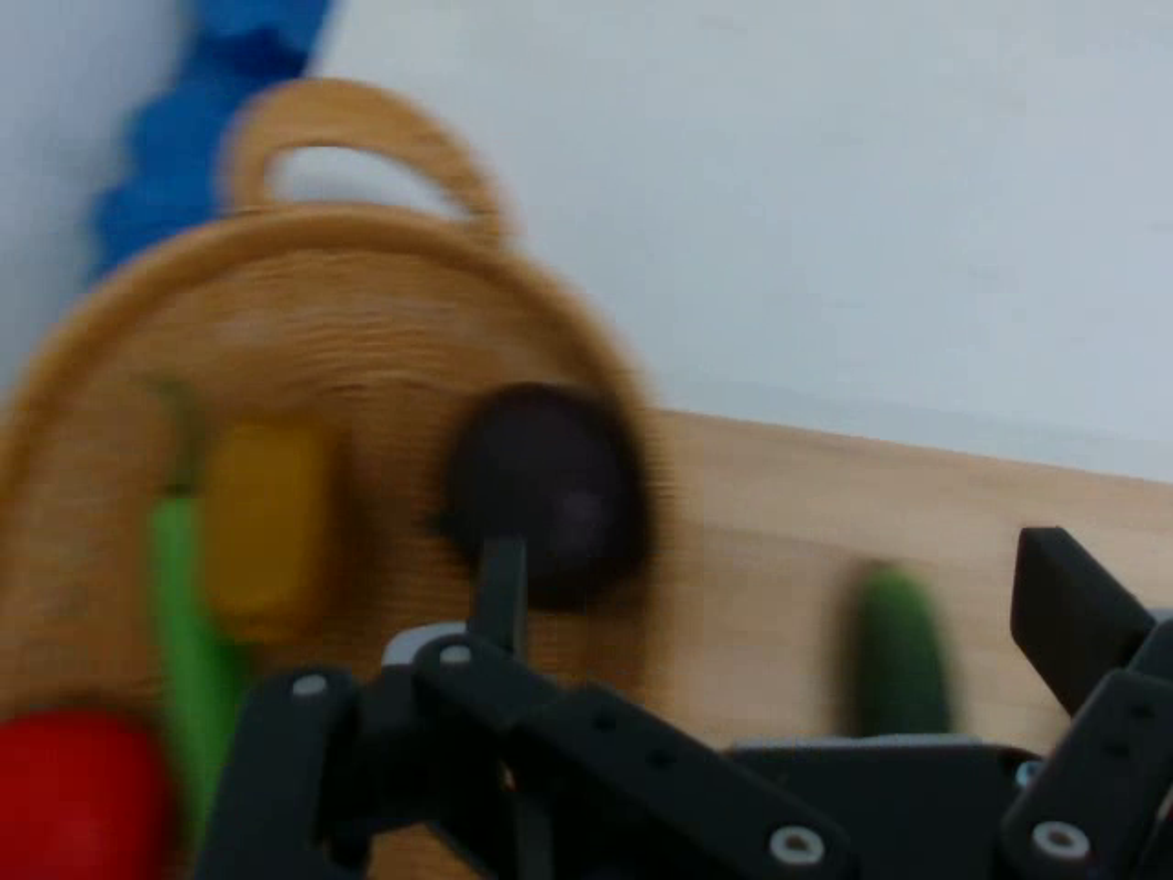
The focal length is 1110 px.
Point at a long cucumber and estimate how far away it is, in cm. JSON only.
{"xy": [902, 649], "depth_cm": 38.5}
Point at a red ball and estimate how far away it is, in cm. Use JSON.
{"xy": [65, 807], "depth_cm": 39.7}
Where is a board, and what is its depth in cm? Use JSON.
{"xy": [770, 532], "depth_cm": 43.7}
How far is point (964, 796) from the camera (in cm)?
10.9
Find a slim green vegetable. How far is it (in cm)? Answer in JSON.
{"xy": [186, 626], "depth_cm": 42.4}
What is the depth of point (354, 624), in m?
0.446
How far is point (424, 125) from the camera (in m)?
0.380
